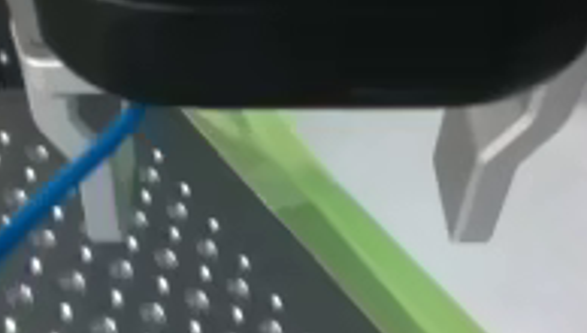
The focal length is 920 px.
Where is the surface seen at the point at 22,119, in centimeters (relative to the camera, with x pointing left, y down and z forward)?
(10.3, -1.8, 34.3)

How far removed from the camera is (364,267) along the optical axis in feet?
1.222

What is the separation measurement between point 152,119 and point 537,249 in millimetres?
196

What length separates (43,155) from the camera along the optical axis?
334 mm

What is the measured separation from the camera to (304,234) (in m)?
0.370

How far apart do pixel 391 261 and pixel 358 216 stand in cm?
2.6

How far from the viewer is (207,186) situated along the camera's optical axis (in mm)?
365

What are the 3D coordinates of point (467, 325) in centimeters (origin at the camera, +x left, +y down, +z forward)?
(-6.9, 6.4, 37.5)

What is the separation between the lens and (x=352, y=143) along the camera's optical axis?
0.445 metres

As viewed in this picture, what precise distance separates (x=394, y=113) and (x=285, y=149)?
99 mm

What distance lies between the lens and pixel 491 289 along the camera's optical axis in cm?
40.4

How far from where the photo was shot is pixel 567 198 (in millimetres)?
507

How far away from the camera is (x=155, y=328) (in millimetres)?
294

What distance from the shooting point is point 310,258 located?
36.0 cm

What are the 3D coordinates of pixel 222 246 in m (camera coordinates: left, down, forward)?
(0.026, 0.030, 0.340)
